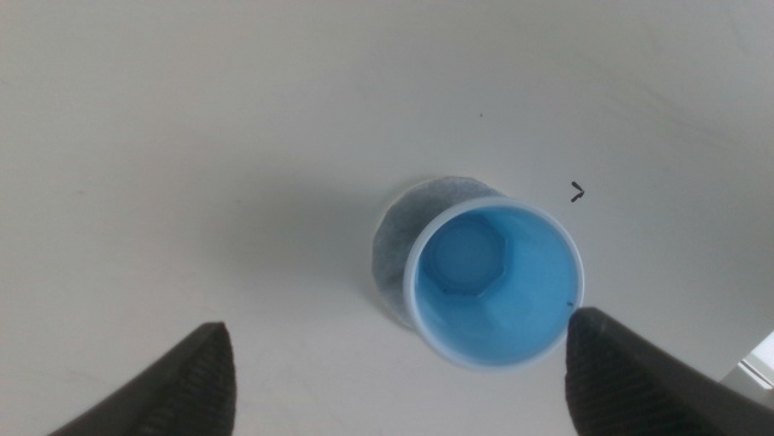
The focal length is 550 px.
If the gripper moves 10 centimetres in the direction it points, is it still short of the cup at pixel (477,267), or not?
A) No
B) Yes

B

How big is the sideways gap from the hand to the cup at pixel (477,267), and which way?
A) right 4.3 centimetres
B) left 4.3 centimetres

A

